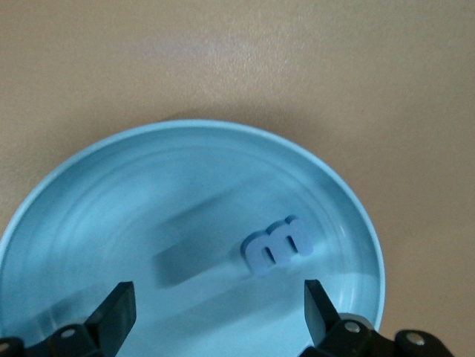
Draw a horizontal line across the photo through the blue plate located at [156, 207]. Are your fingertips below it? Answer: Yes.
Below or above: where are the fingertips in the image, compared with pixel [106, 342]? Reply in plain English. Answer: In the image, the fingertips are above pixel [106, 342].
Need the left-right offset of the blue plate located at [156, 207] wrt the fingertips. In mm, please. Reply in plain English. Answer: The horizontal offset in the image from the tool tip to the blue plate located at [156, 207] is 33 mm left.
